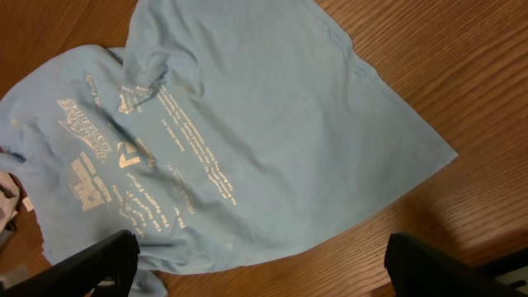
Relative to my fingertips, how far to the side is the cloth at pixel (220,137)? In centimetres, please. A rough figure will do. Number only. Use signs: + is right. -6
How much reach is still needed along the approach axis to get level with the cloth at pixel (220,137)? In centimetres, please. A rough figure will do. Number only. 27
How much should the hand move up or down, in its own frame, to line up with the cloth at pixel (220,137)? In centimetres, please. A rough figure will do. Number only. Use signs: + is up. -7
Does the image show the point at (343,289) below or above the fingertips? below
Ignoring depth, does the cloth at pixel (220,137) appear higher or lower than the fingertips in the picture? higher
